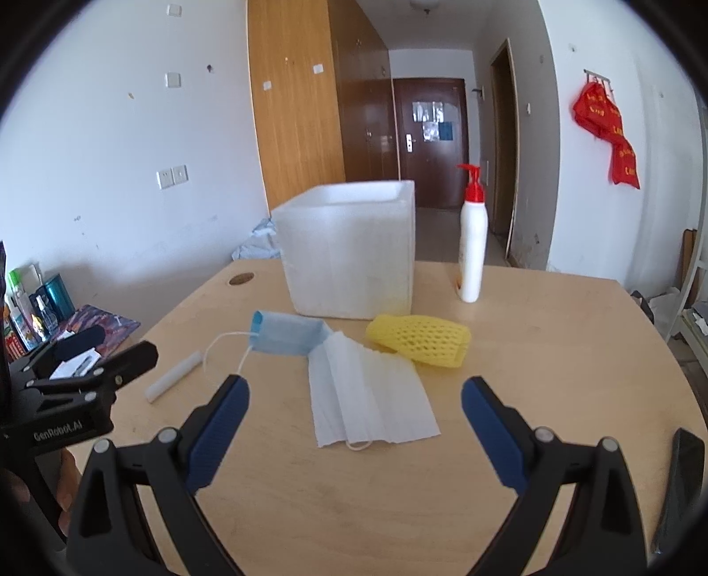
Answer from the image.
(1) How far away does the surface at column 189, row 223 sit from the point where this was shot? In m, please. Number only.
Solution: 1.114
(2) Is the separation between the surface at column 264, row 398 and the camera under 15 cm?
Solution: Nope.
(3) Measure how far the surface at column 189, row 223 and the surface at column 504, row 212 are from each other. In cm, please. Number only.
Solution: 284.6
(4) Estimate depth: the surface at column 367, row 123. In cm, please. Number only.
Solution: 186.6
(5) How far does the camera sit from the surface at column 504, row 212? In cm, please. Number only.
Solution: 249.5
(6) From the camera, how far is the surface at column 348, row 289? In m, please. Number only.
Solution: 0.350
